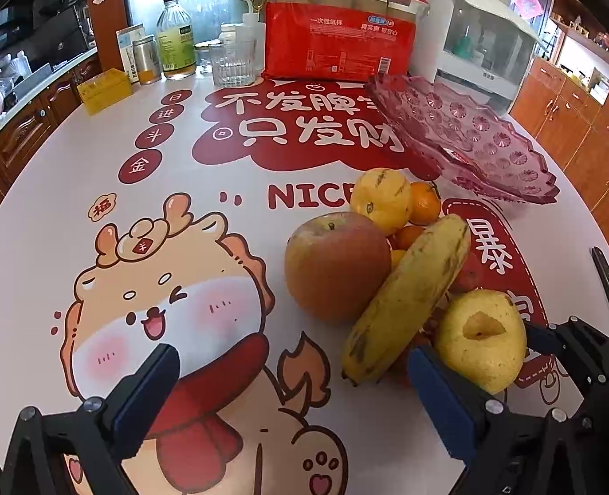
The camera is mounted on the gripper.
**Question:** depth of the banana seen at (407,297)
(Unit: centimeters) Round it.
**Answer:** 14 centimeters.

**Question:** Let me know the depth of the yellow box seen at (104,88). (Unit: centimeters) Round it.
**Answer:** 35 centimeters.

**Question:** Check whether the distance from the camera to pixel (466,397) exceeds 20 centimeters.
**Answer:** No.

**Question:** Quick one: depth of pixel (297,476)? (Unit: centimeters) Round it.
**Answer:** 12 centimeters.

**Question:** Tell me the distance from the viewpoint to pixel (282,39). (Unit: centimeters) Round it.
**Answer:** 36 centimeters.

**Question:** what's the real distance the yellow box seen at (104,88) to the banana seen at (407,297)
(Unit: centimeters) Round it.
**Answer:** 59 centimeters.

